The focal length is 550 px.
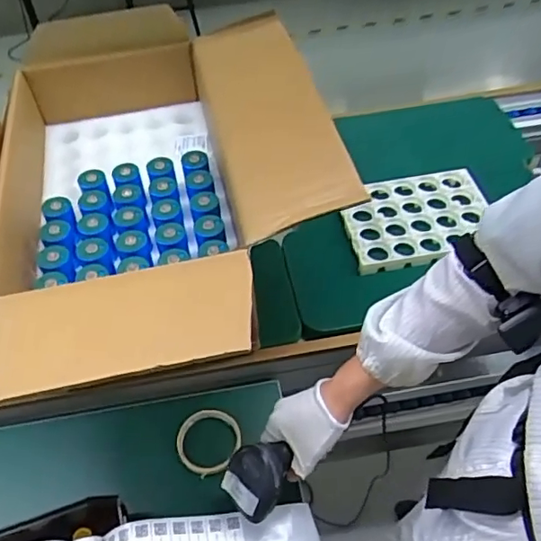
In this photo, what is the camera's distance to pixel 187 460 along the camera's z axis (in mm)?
733

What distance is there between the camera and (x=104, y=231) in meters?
0.72

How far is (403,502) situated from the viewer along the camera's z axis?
1.41 meters

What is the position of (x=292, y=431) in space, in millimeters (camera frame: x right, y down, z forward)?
(25, 187, 630)

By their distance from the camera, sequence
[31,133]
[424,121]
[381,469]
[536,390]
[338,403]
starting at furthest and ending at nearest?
[381,469] > [424,121] > [31,133] > [338,403] > [536,390]

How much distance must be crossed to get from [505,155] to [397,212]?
394 millimetres

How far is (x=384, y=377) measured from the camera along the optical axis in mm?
594

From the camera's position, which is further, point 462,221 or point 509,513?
point 462,221

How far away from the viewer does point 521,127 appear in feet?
3.74

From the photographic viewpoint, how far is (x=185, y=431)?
753 mm

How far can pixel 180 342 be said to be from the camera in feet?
2.10

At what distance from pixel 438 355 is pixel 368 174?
0.58m

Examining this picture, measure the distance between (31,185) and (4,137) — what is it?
0.12 meters

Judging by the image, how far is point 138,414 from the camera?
78.4 cm

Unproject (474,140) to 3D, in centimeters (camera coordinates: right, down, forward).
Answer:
(41.7, -26.6, 114.2)

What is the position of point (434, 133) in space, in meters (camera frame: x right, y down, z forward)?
(0.330, -0.276, 1.121)

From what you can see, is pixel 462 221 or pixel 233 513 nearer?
pixel 233 513

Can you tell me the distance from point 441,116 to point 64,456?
3.059ft

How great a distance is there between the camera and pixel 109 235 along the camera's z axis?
73.8 cm

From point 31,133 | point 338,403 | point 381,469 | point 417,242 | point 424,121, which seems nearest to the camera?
point 338,403

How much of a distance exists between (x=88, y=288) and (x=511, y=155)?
0.94 m

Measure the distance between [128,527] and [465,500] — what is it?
1.249 ft

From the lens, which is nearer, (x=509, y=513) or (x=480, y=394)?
(x=509, y=513)
